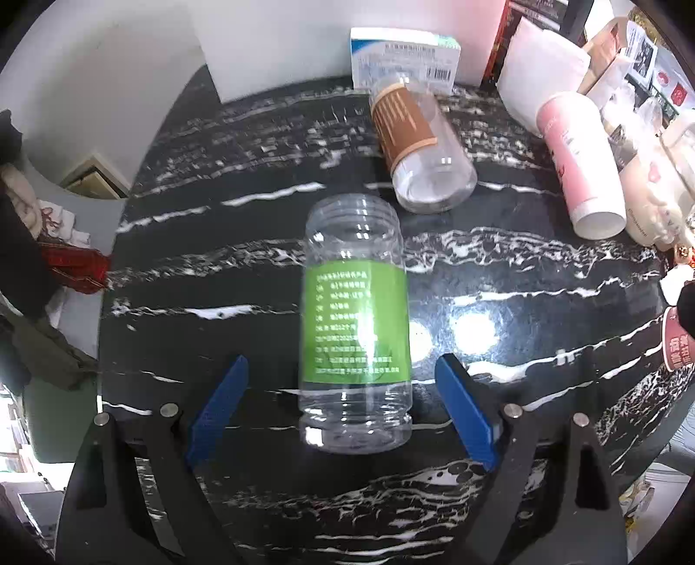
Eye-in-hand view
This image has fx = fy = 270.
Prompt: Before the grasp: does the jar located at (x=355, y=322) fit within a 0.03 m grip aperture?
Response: no

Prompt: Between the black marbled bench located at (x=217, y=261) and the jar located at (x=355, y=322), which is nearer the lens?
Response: the jar

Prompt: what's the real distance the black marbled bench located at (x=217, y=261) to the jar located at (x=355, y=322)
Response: about 13.9 cm

